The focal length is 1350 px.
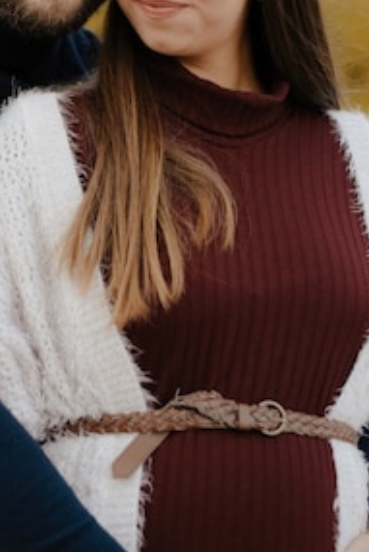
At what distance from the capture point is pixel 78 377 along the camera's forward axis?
1574 millimetres

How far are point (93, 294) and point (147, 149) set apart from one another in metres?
0.19

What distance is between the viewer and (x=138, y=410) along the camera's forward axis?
5.18 feet

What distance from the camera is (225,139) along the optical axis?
169 cm

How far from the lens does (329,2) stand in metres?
2.07

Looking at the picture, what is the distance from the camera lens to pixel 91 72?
5.79 ft

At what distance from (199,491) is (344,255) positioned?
1.12 ft

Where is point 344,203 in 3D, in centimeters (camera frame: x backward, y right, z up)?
(-173, 20, 9)

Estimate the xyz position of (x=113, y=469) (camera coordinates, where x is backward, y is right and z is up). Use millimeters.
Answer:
(-1554, -82, -221)

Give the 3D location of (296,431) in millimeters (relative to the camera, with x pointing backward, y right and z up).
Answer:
(-1621, 132, -183)

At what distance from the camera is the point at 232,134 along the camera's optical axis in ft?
5.56

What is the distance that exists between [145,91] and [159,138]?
0.26 ft

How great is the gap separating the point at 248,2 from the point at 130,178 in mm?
378

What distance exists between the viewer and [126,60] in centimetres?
170

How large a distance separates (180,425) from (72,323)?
17cm

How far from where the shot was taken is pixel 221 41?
5.76 ft

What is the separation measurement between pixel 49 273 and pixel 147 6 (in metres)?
0.37

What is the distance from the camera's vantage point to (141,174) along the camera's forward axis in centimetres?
159
